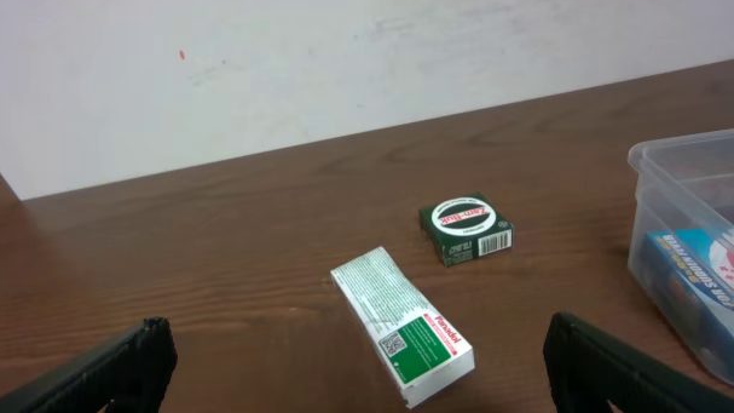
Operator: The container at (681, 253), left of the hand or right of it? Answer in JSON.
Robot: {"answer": "right"}
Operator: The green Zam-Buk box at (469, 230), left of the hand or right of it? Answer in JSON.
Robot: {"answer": "right"}
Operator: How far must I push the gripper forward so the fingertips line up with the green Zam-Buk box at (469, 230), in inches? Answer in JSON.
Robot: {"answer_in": 8.6}
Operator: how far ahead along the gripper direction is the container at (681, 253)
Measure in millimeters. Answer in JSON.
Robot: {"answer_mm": 132}
